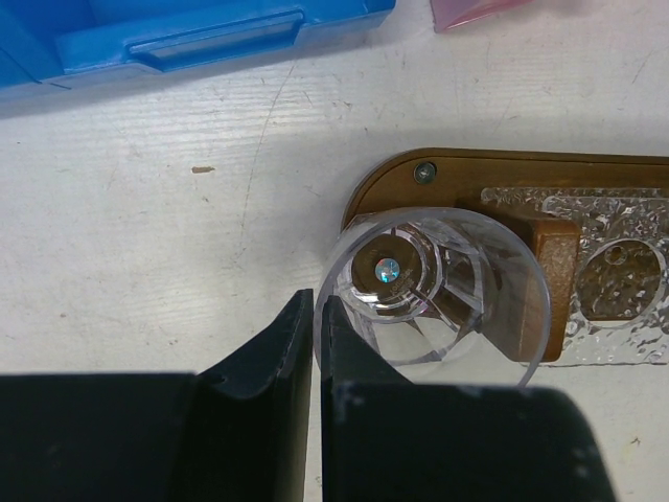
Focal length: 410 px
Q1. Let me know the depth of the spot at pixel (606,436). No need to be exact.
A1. 12 in

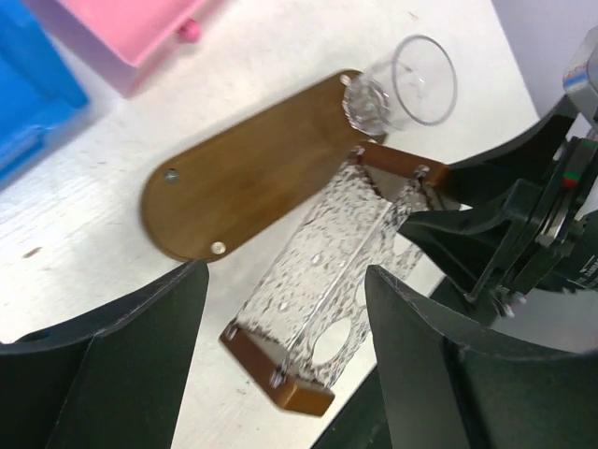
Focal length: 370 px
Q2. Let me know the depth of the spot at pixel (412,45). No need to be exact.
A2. 14 in

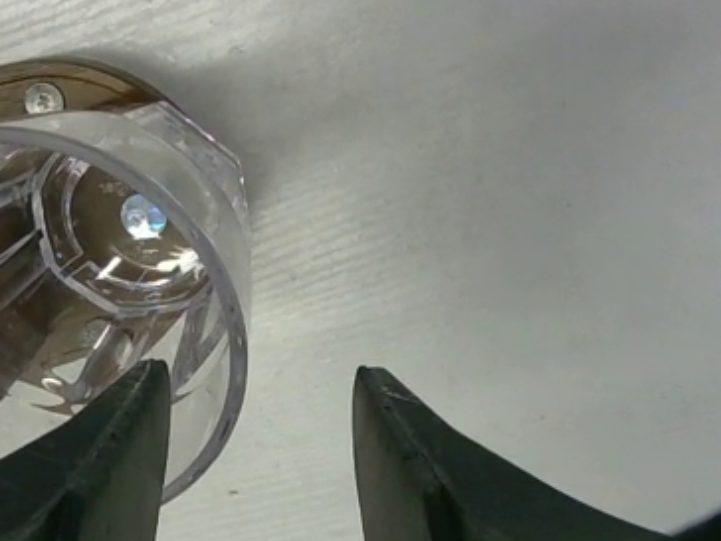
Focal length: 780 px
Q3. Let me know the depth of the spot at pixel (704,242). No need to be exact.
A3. 10 in

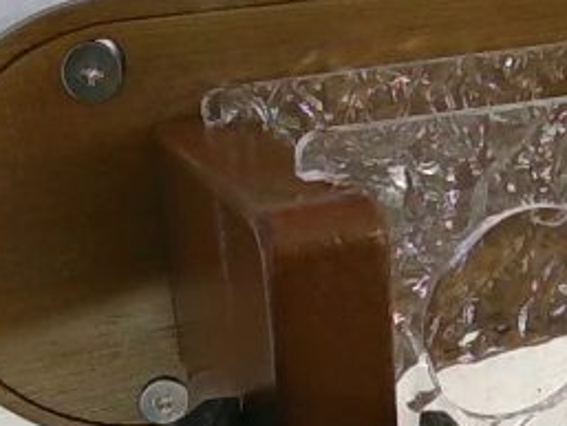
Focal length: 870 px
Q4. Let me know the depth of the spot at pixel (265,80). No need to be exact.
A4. 8 in

